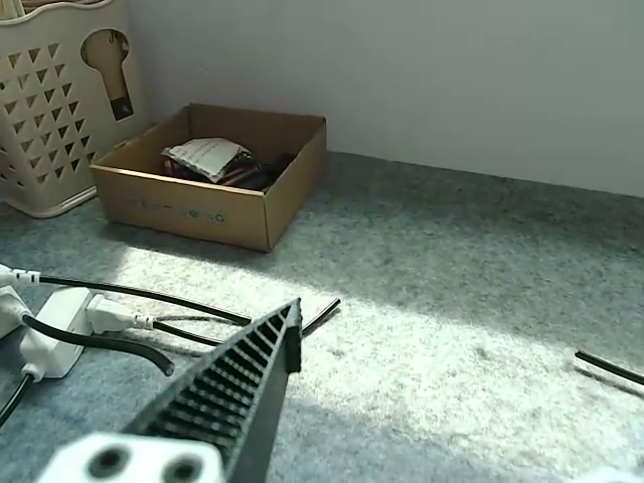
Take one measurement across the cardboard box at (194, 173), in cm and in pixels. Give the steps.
Physical size ≈ 18.0 cm
Opposite edges: (95, 164), (314, 186)
Size in pixels = √((314 − 95)² + (186 − 164)²) = 220 px
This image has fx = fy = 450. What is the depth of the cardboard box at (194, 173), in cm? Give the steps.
Distance from the camera = focal length × physical size / size in pixels = 450 × 18.0 / 220 = 36.8 cm
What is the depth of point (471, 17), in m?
0.38
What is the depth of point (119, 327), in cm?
27.3
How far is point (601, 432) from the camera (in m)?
0.22
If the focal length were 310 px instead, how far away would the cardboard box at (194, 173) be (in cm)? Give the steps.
Distance from the camera = focal length × physical size / size in pixels = 310 × 18.0 / 220 = 25.4 cm
